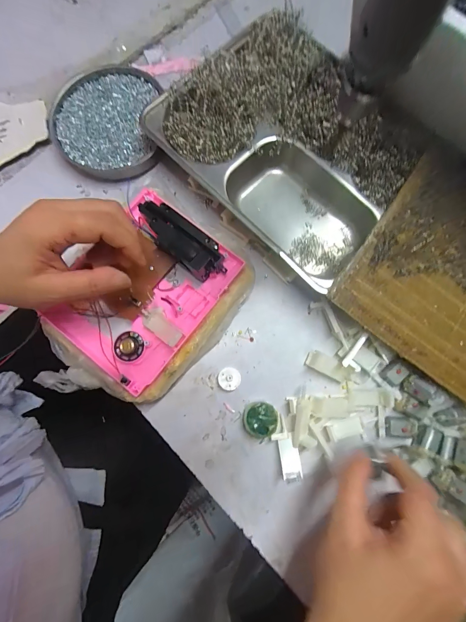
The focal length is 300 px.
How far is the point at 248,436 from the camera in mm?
302

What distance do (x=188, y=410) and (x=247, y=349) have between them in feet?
0.284

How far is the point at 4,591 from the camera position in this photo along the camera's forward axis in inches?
6.25

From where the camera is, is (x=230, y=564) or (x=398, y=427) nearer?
(x=398, y=427)

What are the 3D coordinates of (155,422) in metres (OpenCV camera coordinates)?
(-0.079, 0.113, 0.306)

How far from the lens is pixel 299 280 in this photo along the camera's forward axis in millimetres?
328

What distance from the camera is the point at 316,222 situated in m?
0.341

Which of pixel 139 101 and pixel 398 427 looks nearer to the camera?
pixel 398 427

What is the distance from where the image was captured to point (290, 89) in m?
0.314

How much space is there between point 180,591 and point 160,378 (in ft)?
2.062

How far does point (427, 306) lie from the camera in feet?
0.947

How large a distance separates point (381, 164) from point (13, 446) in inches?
16.78

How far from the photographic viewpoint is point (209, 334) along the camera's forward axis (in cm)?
29.3

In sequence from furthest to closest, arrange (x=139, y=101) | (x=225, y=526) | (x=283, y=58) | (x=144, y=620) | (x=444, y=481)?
(x=225, y=526) → (x=144, y=620) → (x=139, y=101) → (x=283, y=58) → (x=444, y=481)

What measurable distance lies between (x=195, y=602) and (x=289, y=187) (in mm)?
774

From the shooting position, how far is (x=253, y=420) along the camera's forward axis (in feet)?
0.954

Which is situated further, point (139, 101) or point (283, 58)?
point (139, 101)

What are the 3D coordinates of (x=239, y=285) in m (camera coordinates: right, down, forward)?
(0.006, -0.025, 0.297)

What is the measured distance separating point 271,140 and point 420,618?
38.9cm

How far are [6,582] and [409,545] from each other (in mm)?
228

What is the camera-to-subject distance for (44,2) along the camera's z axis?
1.290 feet

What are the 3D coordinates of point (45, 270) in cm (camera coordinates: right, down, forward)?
(-13.7, -2.9, 21.9)

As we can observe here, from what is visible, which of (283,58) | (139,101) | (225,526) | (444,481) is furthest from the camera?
(225,526)
